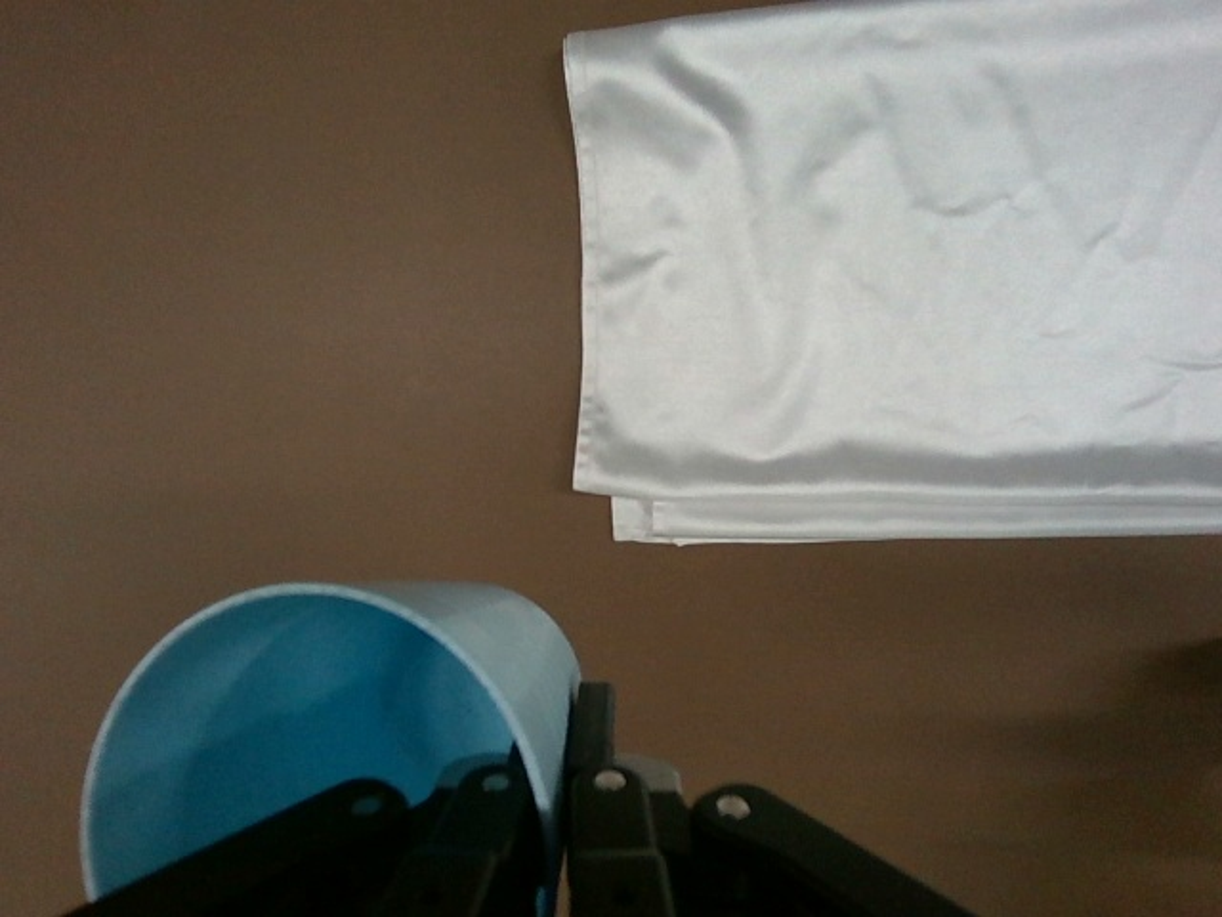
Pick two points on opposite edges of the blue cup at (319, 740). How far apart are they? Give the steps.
True span ≈ 8.5 cm
Edge pixels: (96, 740), (564, 742)
Span in the image = √((564 - 96)² + (742 - 740)²) = 468 px
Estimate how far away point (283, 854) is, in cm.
9.8
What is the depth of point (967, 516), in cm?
49.8
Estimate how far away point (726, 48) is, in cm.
48.7
